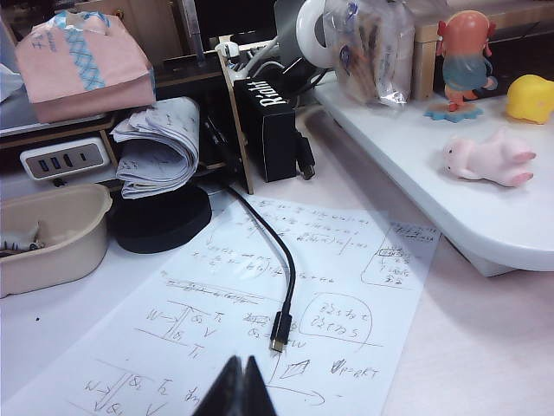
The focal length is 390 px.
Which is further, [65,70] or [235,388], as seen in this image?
[65,70]

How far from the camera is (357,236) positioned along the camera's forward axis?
1.179 ft

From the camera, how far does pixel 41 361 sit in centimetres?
28.1

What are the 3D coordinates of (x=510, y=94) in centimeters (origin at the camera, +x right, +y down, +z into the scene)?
(21.4, -10.5, 37.1)

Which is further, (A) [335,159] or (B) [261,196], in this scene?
(A) [335,159]

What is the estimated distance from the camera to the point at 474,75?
1.151 ft

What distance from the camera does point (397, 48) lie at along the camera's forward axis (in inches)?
15.91

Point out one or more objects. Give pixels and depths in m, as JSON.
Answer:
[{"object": "pink pig", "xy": [485, 158], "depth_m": 0.279}, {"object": "side shelf", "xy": [450, 200], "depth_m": 0.286}, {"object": "handwritten sheet", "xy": [225, 321], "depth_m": 0.292}, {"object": "small grey-white striped doll", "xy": [21, 238], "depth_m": 0.402}]

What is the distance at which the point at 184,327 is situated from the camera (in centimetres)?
29.3

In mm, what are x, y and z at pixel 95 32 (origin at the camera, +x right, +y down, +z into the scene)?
(-181, -169, 384)

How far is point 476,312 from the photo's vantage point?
0.893 feet

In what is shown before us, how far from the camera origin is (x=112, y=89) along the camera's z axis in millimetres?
363

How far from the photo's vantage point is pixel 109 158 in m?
0.40

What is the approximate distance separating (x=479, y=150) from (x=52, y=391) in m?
0.34

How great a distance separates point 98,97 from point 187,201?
12.6 centimetres

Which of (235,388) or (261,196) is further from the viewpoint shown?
(261,196)

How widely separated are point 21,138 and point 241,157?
8.17 inches

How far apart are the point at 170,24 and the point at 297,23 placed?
0.573 feet
